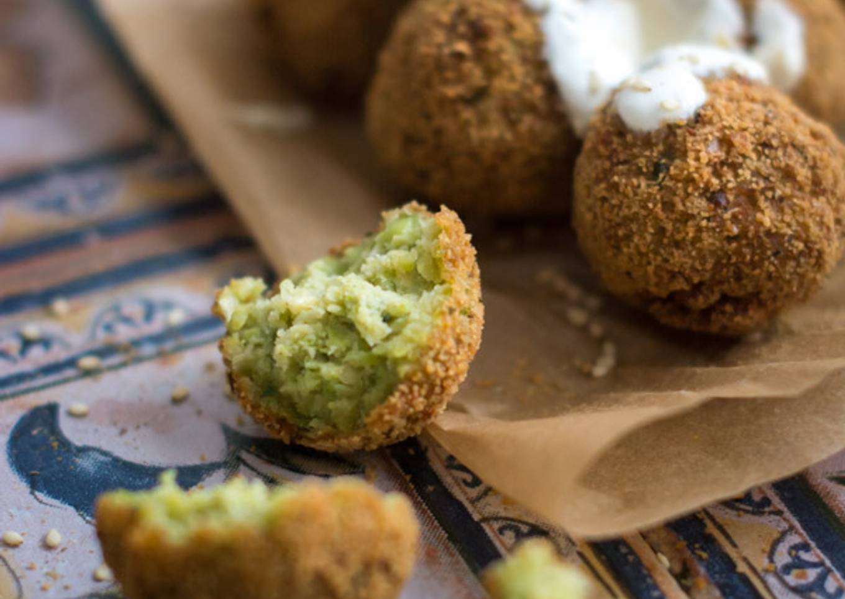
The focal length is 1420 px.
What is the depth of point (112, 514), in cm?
17.5
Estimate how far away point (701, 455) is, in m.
0.201
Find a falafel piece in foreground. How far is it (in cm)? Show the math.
Location: (360, 336)
Endpoints: (241, 404), (476, 265)
Span in pixels = √((476 - 241)² + (404 - 265)²) = 273 px
True span ≈ 3.8 cm
Depth = focal length × true span / span in pixels = 1420 × 3.8 / 273 = 19.8 cm
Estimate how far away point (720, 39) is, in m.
0.239
